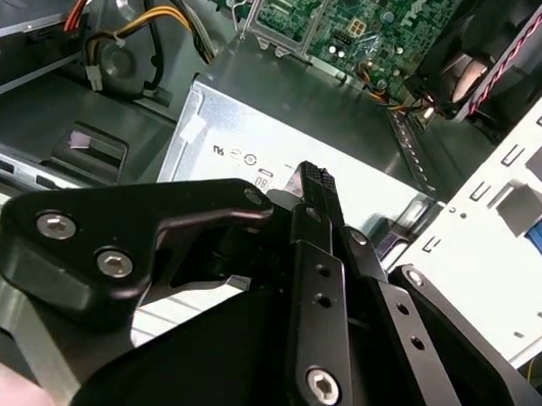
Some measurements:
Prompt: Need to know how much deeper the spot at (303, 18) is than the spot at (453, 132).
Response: By about 4.0 centimetres.

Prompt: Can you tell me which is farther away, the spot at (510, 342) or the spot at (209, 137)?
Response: The spot at (510, 342) sits farther back.

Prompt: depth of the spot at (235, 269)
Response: Around 11.0 centimetres.

